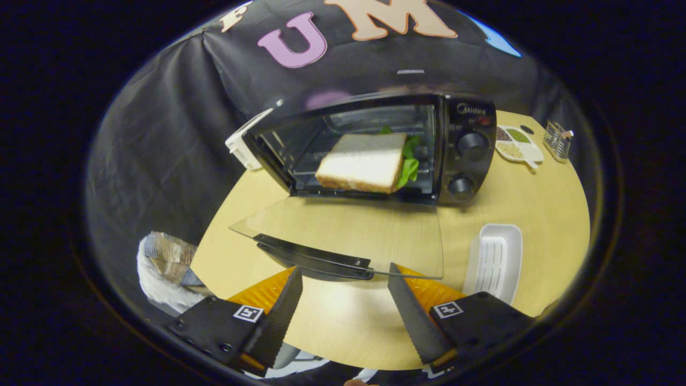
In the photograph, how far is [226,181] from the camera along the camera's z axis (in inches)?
27.05

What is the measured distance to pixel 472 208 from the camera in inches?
8.93

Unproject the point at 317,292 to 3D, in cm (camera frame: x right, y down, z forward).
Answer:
(-4.3, 15.4, 21.9)

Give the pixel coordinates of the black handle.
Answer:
(314, 257)

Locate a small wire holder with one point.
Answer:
(557,140)

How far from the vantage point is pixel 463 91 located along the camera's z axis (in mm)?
106

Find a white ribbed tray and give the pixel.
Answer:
(493, 262)

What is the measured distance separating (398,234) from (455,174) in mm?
126

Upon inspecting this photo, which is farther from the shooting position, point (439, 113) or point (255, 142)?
point (255, 142)

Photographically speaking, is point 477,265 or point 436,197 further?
point 436,197

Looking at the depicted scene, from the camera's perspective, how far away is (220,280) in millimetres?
290

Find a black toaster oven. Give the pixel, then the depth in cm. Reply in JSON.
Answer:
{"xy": [461, 145], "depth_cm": 13.9}

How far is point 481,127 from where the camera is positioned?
11.7 centimetres

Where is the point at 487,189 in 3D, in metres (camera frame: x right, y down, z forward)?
(0.244, -0.021, 0.234)

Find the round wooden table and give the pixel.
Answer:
[541,198]

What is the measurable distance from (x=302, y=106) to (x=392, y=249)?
26.1 centimetres

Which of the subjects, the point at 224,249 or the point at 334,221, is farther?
the point at 224,249

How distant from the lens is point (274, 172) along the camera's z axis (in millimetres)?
282

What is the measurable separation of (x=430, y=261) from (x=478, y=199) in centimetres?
14.5

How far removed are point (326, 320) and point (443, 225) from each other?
9.07 inches

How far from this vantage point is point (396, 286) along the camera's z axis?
0.117 meters

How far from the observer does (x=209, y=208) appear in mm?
631
